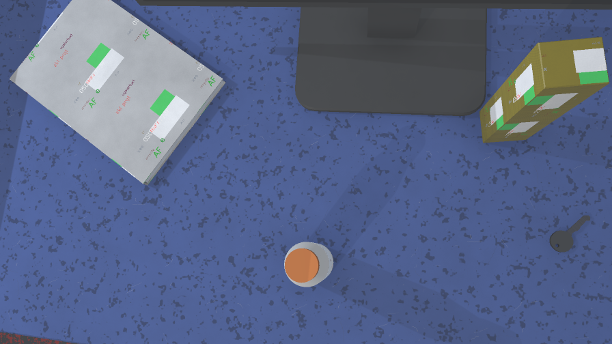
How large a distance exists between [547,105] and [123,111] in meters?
0.47

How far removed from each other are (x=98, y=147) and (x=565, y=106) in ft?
1.66

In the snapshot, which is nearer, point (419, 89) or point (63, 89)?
point (419, 89)

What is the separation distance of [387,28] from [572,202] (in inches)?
11.03

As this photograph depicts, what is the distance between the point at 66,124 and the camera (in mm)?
622

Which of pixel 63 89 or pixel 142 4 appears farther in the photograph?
pixel 63 89

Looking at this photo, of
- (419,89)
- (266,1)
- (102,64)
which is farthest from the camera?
(102,64)

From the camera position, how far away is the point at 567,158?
1.800 feet

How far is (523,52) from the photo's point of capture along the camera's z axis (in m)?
0.57

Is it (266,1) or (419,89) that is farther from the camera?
(419,89)

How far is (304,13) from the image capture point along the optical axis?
0.60m

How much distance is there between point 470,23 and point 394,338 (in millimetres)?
370

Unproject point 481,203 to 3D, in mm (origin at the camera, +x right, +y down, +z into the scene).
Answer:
(196, 35, 551)

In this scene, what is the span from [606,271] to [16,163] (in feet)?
2.30

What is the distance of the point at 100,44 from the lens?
61.9 cm

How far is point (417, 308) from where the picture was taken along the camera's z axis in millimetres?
541

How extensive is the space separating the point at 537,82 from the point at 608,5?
0.15 m

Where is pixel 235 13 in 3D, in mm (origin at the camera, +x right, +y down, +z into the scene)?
(-88, -200, 621)

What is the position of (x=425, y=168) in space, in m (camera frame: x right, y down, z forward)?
(0.136, -0.004, 0.564)

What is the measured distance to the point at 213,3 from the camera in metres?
0.51

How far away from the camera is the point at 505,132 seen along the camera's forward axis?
0.52m

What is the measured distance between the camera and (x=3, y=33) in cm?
65.3

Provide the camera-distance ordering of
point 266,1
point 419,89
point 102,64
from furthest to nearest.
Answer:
point 102,64 → point 419,89 → point 266,1
